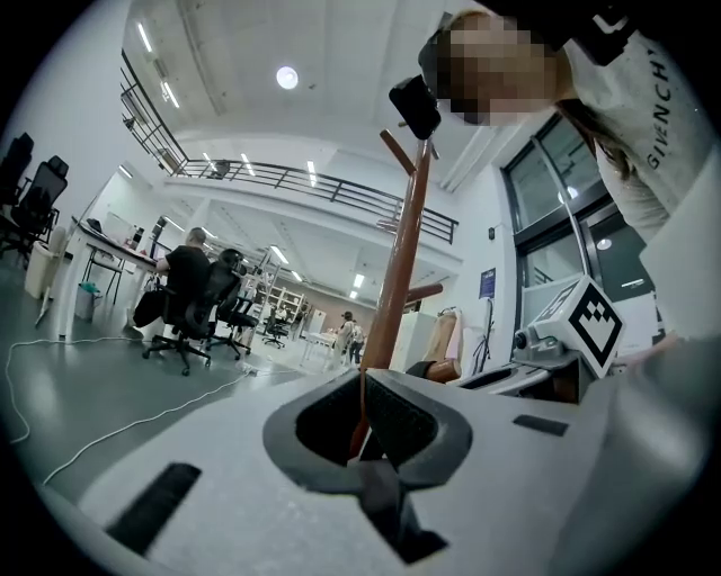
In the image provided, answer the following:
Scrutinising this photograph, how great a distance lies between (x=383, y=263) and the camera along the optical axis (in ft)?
13.936

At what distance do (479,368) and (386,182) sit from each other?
3.911 meters

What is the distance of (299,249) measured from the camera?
4.846 meters

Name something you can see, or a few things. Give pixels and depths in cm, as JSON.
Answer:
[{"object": "pole", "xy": [400, 260], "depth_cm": 19.6}]

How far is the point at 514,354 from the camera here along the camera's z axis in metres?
1.550

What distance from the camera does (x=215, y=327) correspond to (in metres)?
1.317

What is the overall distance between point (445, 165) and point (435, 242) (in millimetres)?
2118

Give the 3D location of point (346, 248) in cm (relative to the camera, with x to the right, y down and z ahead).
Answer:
(-36.1, -95.6, 405.2)

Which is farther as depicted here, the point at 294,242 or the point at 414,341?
the point at 294,242

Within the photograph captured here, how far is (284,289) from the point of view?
541.2 centimetres

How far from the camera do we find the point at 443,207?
11.446 ft

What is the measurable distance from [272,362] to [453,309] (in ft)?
9.131

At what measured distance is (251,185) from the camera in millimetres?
2821

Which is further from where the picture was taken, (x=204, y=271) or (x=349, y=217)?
(x=349, y=217)

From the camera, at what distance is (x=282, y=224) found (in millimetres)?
3651

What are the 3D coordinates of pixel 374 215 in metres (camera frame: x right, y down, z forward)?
(0.261, -1.415, 3.180)

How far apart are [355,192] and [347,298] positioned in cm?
331.8

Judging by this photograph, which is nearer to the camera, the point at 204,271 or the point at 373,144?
the point at 204,271
